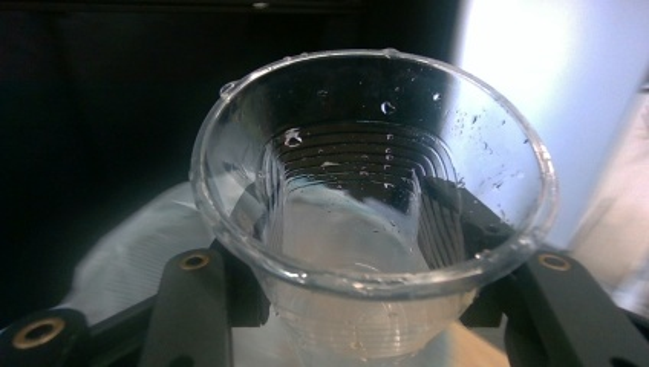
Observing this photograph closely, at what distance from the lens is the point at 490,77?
156.2cm
